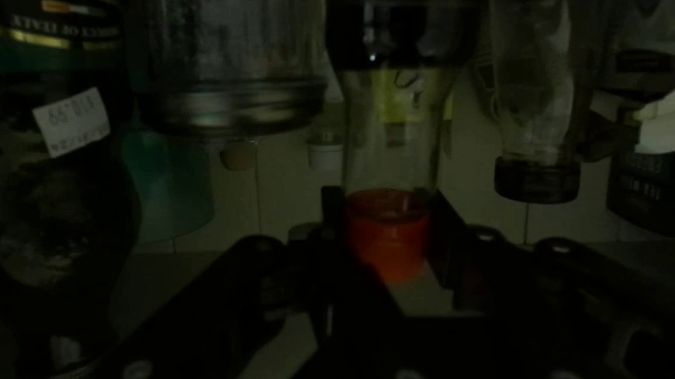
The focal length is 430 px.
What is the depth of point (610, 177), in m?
0.374
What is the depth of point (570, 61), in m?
0.205
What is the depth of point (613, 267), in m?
0.111
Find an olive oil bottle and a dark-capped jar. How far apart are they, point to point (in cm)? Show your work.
Olive oil bottle: at (44, 149), depth ≈ 13.2 cm
Dark-capped jar: at (536, 179), depth ≈ 22.0 cm
Gap in the image plane ≈ 19.7 cm
Depth gap = 22.0 - 13.2 = 8.8 cm
Total distance = √(gap in the image plane² + depth gap²) = √(19.7² + 8.8²) = 21.6 cm
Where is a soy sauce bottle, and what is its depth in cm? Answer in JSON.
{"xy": [399, 37], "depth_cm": 12.0}
